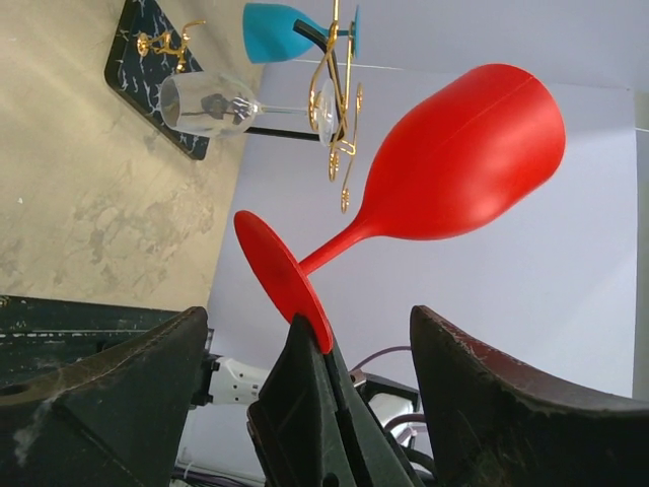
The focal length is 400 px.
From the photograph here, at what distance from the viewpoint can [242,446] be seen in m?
0.872

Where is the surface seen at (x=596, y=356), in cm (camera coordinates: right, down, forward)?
(56.7, 23.2, 82.7)

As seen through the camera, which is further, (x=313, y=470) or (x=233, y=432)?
(x=233, y=432)

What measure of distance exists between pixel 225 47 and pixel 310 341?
0.777 meters

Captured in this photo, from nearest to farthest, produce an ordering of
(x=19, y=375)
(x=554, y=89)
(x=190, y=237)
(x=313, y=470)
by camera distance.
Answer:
1. (x=313, y=470)
2. (x=19, y=375)
3. (x=190, y=237)
4. (x=554, y=89)

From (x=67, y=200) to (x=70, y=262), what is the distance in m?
0.077

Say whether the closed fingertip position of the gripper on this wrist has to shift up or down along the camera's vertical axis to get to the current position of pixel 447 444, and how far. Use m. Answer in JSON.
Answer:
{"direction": "down", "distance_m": 0.026}

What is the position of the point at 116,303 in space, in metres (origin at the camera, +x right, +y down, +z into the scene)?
(-0.318, 0.085, 0.583)

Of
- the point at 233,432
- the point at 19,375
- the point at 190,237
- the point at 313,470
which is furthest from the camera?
the point at 233,432

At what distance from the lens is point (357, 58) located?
3.288 feet

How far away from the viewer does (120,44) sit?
0.490 m

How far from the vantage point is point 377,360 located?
87.1 cm

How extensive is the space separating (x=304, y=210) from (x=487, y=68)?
2.481 ft

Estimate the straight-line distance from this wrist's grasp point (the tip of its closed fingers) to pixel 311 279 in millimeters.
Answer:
776

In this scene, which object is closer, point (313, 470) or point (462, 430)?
point (462, 430)

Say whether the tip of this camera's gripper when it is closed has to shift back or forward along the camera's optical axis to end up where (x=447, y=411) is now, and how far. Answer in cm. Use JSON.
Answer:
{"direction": "back", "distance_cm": 4.7}

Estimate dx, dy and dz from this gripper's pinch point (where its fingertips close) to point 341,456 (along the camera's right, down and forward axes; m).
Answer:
(0.014, 0.075, 0.039)

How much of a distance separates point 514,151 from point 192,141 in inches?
24.06

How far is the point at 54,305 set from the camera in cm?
46.9

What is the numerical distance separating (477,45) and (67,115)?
2.776 ft

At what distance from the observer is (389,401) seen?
0.512m

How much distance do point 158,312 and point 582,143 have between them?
1009 mm

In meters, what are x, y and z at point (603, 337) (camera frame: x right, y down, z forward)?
(0.586, 0.193, 0.833)

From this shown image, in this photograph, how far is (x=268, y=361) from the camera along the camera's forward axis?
2.967ft

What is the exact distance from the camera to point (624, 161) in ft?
2.986

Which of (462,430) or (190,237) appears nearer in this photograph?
(462,430)

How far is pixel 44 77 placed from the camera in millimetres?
408
